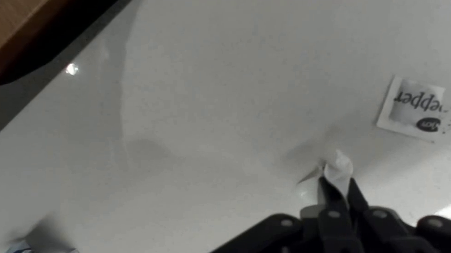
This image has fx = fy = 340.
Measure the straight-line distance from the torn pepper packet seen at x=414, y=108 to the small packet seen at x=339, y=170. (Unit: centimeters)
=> About 4.7 centimeters, straight-line.
